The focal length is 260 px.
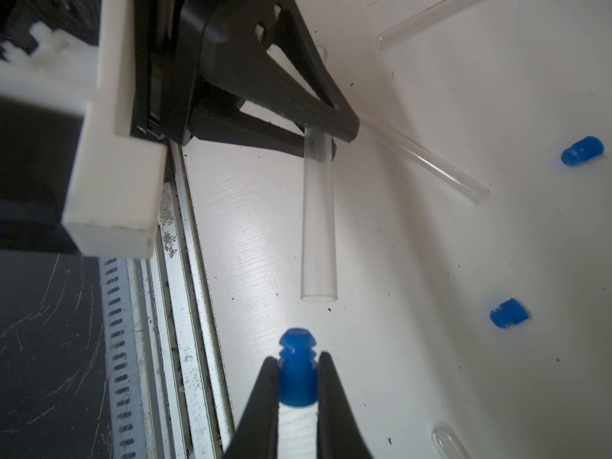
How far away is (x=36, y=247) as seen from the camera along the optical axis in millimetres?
70

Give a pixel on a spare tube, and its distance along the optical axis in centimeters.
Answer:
[430,159], 25.1 centimeters

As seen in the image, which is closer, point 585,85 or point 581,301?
point 581,301

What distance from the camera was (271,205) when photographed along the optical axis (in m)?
0.271

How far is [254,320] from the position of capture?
251 mm

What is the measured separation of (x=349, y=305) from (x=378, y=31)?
278 millimetres

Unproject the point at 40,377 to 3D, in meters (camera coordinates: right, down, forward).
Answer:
(-0.309, 0.160, 0.282)

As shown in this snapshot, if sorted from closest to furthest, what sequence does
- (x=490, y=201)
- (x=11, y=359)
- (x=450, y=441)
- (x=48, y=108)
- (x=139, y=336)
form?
1. (x=48, y=108)
2. (x=450, y=441)
3. (x=490, y=201)
4. (x=139, y=336)
5. (x=11, y=359)

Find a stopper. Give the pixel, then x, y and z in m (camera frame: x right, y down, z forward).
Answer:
(297,343), at (-0.003, 0.036, 0.089)

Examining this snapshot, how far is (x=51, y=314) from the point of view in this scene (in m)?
0.296

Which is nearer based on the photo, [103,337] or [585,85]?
[585,85]

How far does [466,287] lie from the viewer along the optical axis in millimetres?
226

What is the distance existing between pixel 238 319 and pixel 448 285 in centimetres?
19.4

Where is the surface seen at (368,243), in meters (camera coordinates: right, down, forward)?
(0.057, 0.011, 0.246)

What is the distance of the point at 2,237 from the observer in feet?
0.208

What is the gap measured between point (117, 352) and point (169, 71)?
29.1 centimetres

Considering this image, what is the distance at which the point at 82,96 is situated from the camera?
0.210 ft

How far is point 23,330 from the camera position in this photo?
0.299m

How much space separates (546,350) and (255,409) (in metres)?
0.244

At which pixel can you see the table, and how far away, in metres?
(434, 278), 0.231 metres
